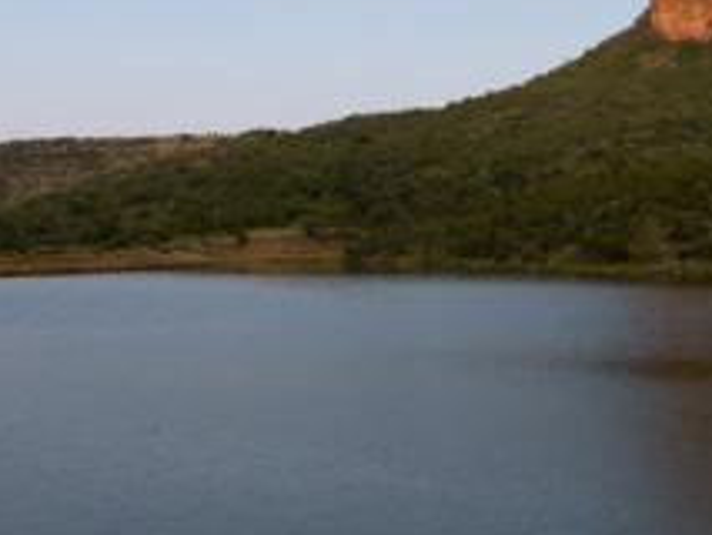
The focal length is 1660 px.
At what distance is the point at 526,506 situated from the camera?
2533 centimetres

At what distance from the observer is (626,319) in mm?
59017

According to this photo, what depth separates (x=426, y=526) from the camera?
23.9 meters

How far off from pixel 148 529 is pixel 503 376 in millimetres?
20192

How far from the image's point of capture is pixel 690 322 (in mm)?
56964

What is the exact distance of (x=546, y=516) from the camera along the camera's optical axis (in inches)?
965

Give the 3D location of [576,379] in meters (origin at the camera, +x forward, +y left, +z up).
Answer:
(41.68, -5.51, -2.78)

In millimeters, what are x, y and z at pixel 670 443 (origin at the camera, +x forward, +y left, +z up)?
(31144, -5851, -3255)

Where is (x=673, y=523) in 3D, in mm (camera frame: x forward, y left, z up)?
(23834, -4513, -3623)

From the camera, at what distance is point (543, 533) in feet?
76.6

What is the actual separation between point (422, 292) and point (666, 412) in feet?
140

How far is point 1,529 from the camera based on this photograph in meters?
23.9

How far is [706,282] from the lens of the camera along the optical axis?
7799cm

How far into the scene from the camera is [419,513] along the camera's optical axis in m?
24.9
